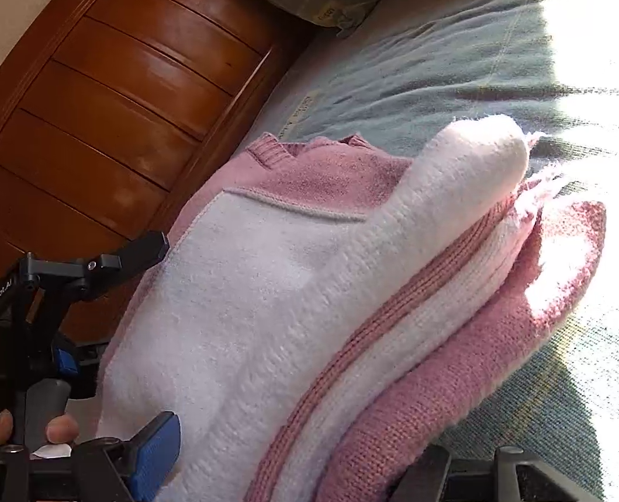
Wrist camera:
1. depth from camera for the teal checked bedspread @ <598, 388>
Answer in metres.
about 0.148 m
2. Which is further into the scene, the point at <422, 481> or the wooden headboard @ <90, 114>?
the wooden headboard @ <90, 114>
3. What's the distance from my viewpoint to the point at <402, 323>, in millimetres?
about 105 mm
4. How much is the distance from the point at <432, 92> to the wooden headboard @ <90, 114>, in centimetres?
about 68.7 cm
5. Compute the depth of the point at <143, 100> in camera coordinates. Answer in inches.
about 32.0 in
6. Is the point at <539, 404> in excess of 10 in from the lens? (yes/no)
no
